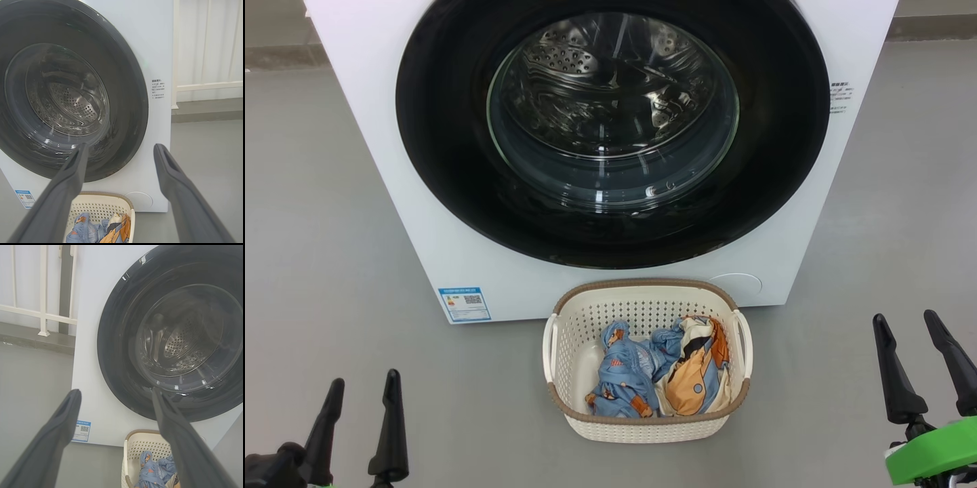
Please compute the straight-line distance between the point at 166,219 and the point at 164,26. In cm, please. Number only. Answer: 58.9
Give the 3D distance separating the door located at 129,84 and the point at 187,93. In cm, please. Number only. Answer: 106.8
Guess how far the door located at 129,84 is from the lens. In cm, please. Number only. Answer: 34.7
I want the one farther from the camera, the point at 187,93 or the point at 166,219. Answer: point at 187,93
The point at 86,230 and the point at 164,26: which one is nearer to the camera? Answer: point at 164,26
how far between the point at 226,34 and the point at 86,230
In cm, please. Number only. Answer: 130.0
How far is the point at 236,41 from where the picture was taken? In cm, please. Number only. Answer: 105.0
Need depth of the point at 226,34 from the camera. In cm, please. Number only. Answer: 104.8
